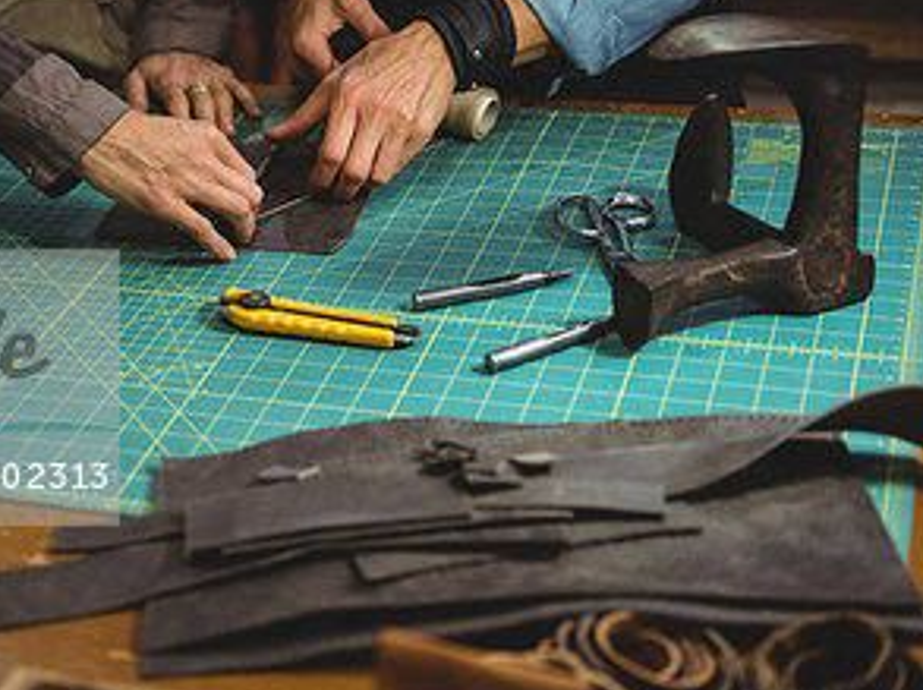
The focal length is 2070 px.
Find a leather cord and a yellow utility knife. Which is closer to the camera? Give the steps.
Leather cord: pixel (656, 660), depth ~ 129.3 cm
Yellow utility knife: pixel (313, 319), depth ~ 165.3 cm
Depths: 129.3 < 165.3
Closer: leather cord
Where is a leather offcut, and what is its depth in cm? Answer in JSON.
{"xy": [650, 568], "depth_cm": 132.9}
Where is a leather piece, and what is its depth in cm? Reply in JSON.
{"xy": [89, 584], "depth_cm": 137.1}
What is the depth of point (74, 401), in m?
1.590
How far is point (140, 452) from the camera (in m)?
1.514
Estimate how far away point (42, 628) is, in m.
1.347
